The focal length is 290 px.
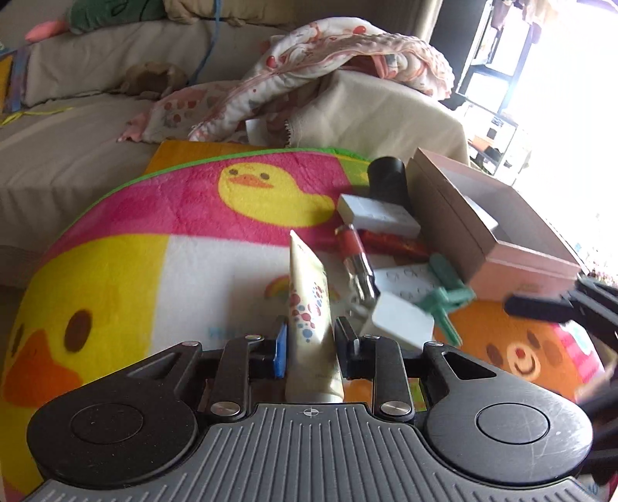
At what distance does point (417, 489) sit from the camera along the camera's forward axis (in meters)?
0.036

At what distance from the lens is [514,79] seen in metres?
1.766

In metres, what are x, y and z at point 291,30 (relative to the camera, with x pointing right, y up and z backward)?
(-0.063, 0.758, -0.760)

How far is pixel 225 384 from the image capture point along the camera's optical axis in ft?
0.229

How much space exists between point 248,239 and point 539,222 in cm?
39.0

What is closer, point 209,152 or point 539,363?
point 539,363

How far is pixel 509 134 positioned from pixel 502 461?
2.415 m

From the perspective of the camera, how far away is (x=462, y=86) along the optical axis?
2471 millimetres

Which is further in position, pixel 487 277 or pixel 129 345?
pixel 487 277

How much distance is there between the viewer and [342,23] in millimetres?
409

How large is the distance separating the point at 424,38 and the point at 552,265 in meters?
0.717

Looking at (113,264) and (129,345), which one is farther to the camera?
(113,264)

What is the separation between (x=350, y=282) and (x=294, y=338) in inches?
3.80

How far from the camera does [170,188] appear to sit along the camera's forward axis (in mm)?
248

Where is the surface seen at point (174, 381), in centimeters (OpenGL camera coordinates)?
(-3.7, -3.4, -6.7)

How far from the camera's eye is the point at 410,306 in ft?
0.613

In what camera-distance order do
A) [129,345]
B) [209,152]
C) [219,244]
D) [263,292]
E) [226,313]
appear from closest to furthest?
[129,345] < [226,313] < [263,292] < [219,244] < [209,152]

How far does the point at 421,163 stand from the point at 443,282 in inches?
6.52

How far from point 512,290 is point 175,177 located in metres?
0.361

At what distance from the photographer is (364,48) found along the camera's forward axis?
357mm

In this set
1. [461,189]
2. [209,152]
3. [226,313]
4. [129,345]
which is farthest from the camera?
[461,189]

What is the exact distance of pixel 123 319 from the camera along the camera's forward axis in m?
0.142

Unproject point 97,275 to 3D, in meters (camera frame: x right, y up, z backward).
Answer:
(-0.145, -0.014, -0.159)
